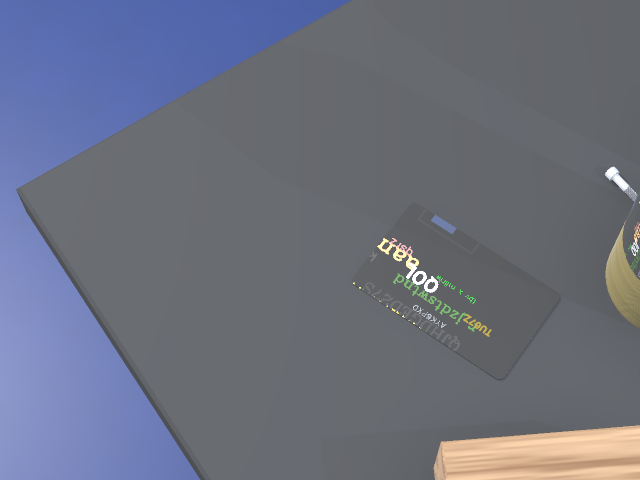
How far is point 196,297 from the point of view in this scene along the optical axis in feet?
2.033

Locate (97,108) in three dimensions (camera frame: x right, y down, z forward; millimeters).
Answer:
(-253, -149, 1473)

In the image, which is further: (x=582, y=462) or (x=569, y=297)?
(x=569, y=297)

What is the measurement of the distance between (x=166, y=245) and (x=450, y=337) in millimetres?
144

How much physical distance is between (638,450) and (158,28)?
1082 millimetres

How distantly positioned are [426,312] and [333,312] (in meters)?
0.044

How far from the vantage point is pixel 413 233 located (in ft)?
2.077

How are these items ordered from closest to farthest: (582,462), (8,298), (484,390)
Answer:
(582,462)
(484,390)
(8,298)

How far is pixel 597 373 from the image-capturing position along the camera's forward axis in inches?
23.72

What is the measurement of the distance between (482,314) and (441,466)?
3.62 inches

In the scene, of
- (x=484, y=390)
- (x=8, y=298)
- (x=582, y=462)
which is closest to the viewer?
(x=582, y=462)

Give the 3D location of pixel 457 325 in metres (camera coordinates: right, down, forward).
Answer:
(0.065, 0.040, 0.612)

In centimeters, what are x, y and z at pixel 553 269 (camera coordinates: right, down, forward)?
(11.3, 1.4, 62.5)

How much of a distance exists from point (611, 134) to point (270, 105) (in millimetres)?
174

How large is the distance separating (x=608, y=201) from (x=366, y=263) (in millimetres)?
125

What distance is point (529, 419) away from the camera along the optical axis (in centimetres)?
59.3

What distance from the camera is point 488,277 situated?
24.52 inches

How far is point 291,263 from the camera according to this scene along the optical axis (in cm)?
62.7

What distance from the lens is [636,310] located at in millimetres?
601

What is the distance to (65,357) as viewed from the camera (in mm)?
1343

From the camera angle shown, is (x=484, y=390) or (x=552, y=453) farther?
(x=484, y=390)

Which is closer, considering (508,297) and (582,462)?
(582,462)

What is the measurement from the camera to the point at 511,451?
54.3cm
